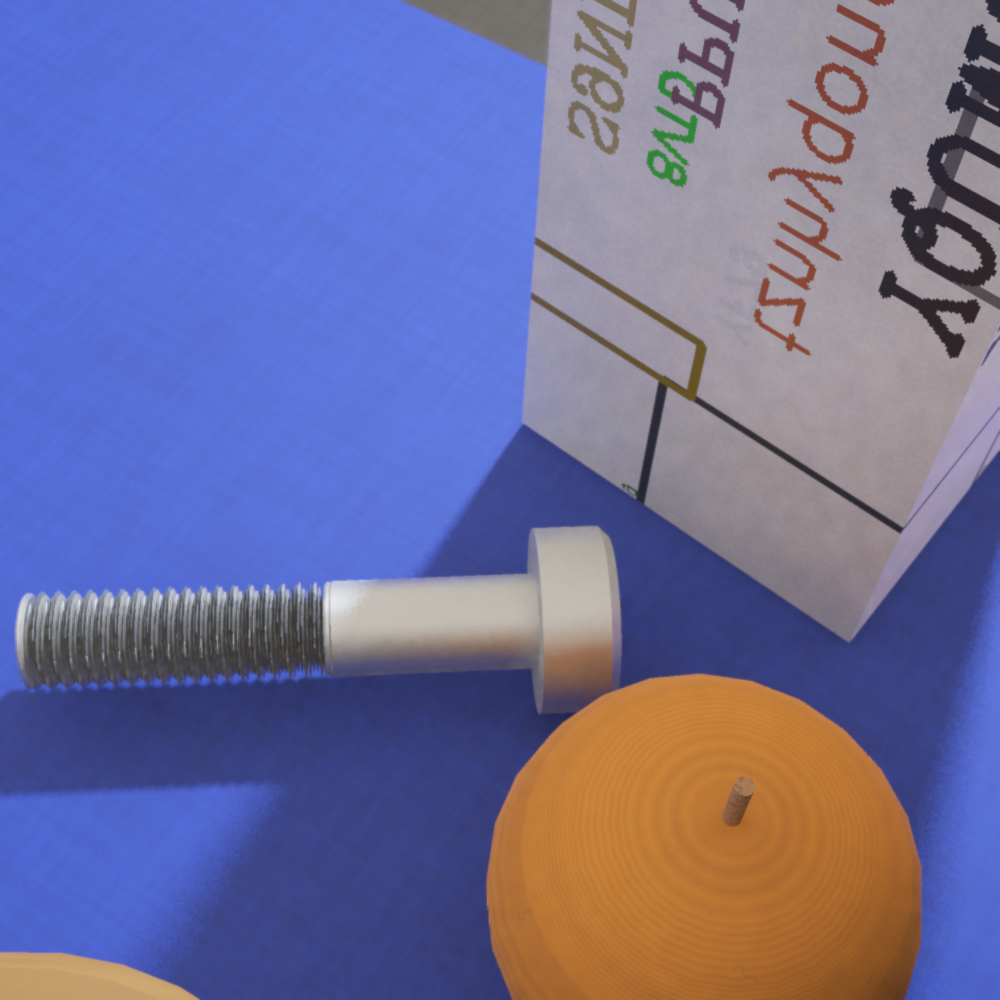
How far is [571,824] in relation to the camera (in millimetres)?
202

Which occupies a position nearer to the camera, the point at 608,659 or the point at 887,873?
the point at 887,873

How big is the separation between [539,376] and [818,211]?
3.29 inches

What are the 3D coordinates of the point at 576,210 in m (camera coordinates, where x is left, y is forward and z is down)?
(-0.012, 0.241, -0.045)

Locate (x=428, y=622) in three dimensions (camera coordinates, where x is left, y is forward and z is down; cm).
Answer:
(1.1, 24.8, 1.9)

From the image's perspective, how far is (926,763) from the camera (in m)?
0.26

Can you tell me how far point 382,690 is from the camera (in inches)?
10.48

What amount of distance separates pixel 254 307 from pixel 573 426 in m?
0.07

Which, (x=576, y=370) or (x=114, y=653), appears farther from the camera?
(x=576, y=370)

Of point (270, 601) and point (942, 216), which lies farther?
point (270, 601)

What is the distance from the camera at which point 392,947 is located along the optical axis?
243 mm

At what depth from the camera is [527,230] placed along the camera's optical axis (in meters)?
0.32

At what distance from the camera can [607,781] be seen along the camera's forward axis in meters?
0.20

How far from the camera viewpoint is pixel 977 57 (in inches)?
6.86

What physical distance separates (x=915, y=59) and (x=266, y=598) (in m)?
0.13

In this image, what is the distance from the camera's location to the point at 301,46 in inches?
13.83

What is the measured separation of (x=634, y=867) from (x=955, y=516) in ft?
0.40
